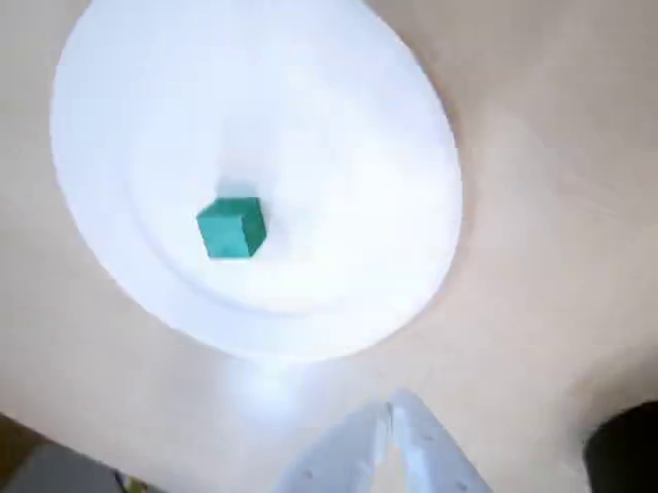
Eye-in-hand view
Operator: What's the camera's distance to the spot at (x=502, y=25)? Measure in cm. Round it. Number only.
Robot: 12
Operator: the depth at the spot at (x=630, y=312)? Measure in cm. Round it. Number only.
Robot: 17
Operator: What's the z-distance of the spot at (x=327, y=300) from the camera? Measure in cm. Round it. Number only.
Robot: 19
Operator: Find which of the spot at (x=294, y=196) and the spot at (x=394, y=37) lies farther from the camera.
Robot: spot at (x=294, y=196)
